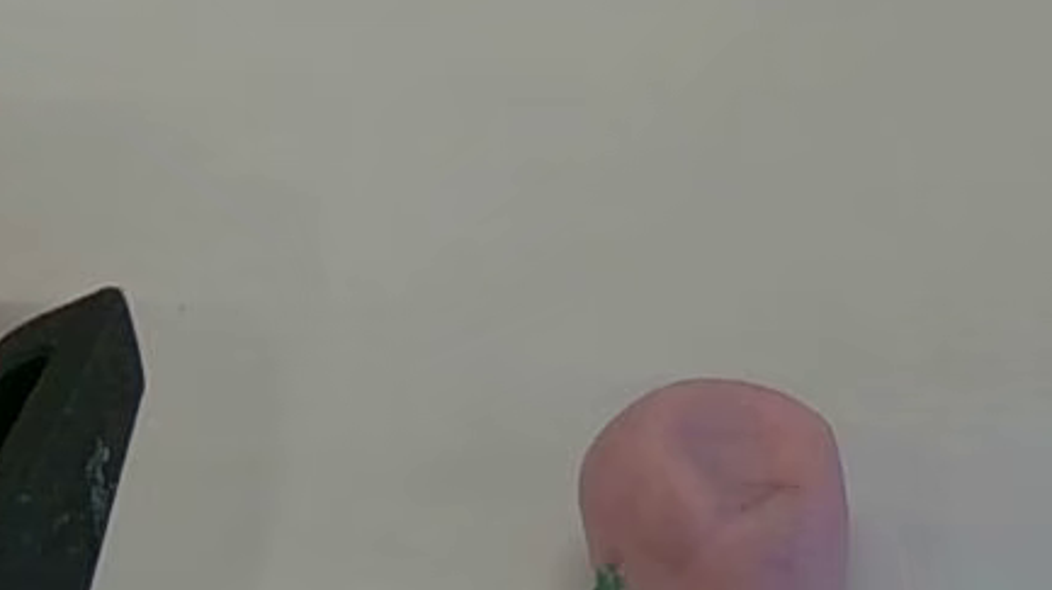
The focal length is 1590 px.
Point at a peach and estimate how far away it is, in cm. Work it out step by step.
Position in the image: (710, 489)
Edge pixels: (584, 522), (846, 522)
Span in pixels = 846 - 584 = 262 px
True span ≈ 6.3 cm
Distance from the camera = focal length × true span / span in pixels = 1590 × 6.3 / 262 = 38.2 cm
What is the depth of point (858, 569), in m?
0.42
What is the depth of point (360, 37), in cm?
63.2
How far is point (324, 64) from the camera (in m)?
0.61
